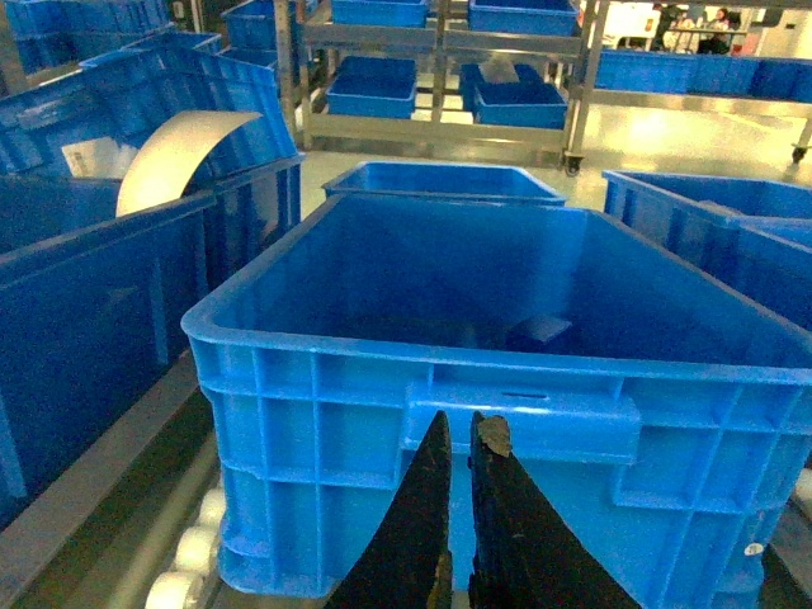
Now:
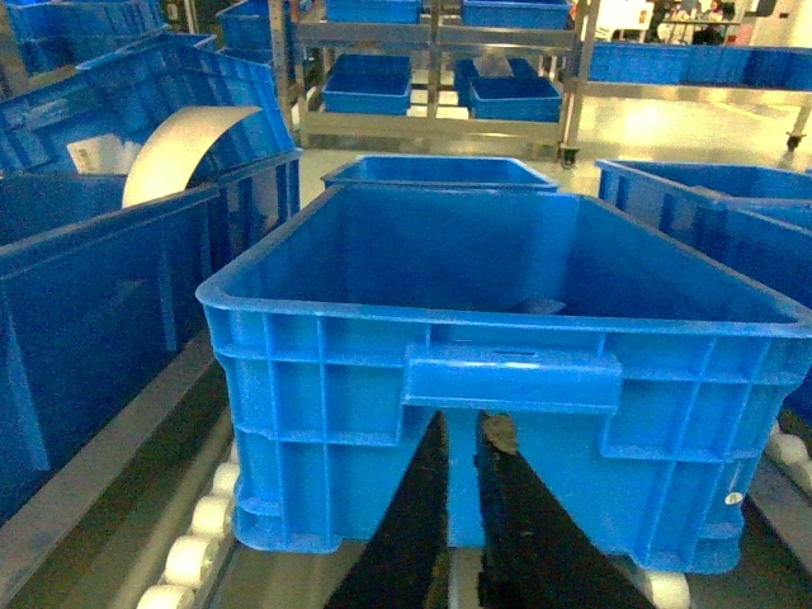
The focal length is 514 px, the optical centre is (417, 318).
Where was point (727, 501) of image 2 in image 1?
[746, 552]
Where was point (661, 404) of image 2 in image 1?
[680, 450]
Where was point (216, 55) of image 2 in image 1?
[217, 57]
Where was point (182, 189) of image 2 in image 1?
[177, 197]
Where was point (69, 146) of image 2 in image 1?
[64, 148]
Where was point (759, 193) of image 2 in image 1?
[768, 209]
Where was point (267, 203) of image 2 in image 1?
[266, 209]
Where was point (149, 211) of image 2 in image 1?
[141, 221]
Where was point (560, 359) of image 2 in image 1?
[573, 404]
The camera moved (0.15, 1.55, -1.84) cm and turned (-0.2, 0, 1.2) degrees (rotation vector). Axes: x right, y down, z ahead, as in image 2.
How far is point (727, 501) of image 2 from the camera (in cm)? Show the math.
Match in image 1: (746, 552)
Lens distortion: small
Corrected for the turn = (746, 552) rotated by (0.2, 0, -1.2) degrees = (750, 543)
Parallax in y = 543 - 501 = 42 px
Pixels from centre = 543 - 318 = 225 px
Depth = (focal length * move down - pixels from centre * move ahead) / parallax = (514 * 1.55 - 225 * (-1.84)) / 42 = (796.7 - (-414)) / 42 = 1210.7 / 42 = 28.8 cm
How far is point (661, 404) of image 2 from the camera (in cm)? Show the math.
Match in image 1: (680, 450)
Lens distortion: small
Corrected for the turn = (680, 450) rotated by (0.2, 0, -1.2) degrees = (682, 443)
Parallax in y = 443 - 404 = 39 px
Pixels from centre = 443 - 318 = 125 px
Depth = (focal length * move down - pixels from centre * move ahead) / parallax = (514 * 1.55 - 125 * (-1.84)) / 39 = (796.7 - (-230)) / 39 = 1026.7 / 39 = 26.3 cm
